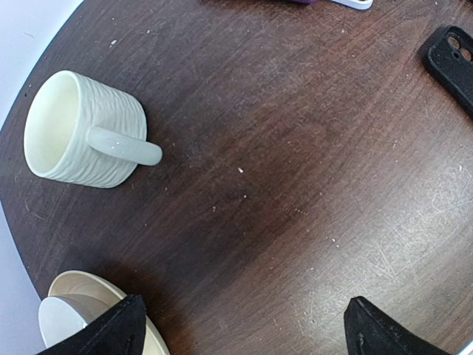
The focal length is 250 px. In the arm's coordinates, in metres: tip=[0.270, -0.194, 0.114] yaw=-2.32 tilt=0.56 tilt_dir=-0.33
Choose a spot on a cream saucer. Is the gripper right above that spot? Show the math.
Cream saucer: at (71, 282)
Where the gripper would land: (276, 260)
Gap right in the picture ≈ -0.216 m
Gap up in the picture ≈ -0.047 m
Picture right, in the arm's axes = (cos(yaw), sin(yaw)) = (cos(-2.32), sin(-2.32)) = (-0.681, -0.732)
Picture up, in the arm's axes = (-sin(yaw), cos(yaw)) = (0.732, -0.681)
Move = gap right × picture right + gap up × picture up = -0.216 × (-0.681, -0.732) + (-0.047) × (0.732, -0.681) = (0.113, 0.190) m
Goal = tip + move = (0.270, -0.194) + (0.113, 0.190) = (0.383, -0.004) m
Distance to move = √(0.113² + 0.190²) = 0.221 m
Lined up (within 0.02 m)? 0.221 ≥ 0.02, so no
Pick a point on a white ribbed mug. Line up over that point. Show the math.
White ribbed mug: at (86, 126)
Where the gripper would land: (276, 260)
Gap right in the picture ≈ -0.126 m
Gap up in the picture ≈ 0.099 m
Picture right, in the arm's axes = (cos(yaw), sin(yaw)) = (cos(-2.32), sin(-2.32)) = (-0.681, -0.732)
Picture up, in the arm's axes = (-sin(yaw), cos(yaw)) = (0.732, -0.681)
Move = gap right × picture right + gap up × picture up = -0.126 × (-0.681, -0.732) + 0.099 × (0.732, -0.681) = (0.158, 0.025) m
Goal = tip + move = (0.270, -0.194) + (0.158, 0.025) = (0.428, -0.169) m
Distance to move = √(0.158² + 0.025²) = 0.160 m
Lined up before the move (within 0.02 m)? 0.160 ≥ 0.02, so no
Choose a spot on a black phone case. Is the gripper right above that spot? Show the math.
Black phone case: at (442, 55)
Where the gripper would land: (276, 260)
Gap right in the picture ≈ 0.159 m
Gap up in the picture ≈ 0.174 m
Picture right, in the arm's axes = (cos(yaw), sin(yaw)) = (cos(-2.32), sin(-2.32)) = (-0.681, -0.732)
Picture up, in the arm's axes = (-sin(yaw), cos(yaw)) = (0.732, -0.681)
Move = gap right × picture right + gap up × picture up = 0.159 × (-0.681, -0.732) + 0.174 × (0.732, -0.681) = (0.019, -0.235) m
Goal = tip + move = (0.270, -0.194) + (0.019, -0.235) = (0.289, -0.429) m
Distance to move = √(0.019² + (-0.235)²) = 0.236 m
Lined up (within 0.02 m)? 0.236 ≥ 0.02, so no
